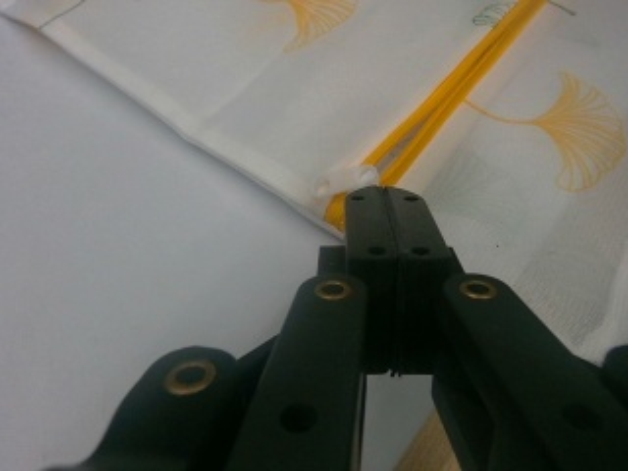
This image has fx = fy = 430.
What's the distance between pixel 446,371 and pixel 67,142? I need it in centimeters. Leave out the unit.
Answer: 18.2
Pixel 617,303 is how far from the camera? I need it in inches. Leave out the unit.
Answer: 4.6
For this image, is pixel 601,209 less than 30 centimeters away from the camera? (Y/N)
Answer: Y.
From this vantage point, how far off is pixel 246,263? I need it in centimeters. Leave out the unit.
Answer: 14.3
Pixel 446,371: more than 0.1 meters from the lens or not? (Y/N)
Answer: N.
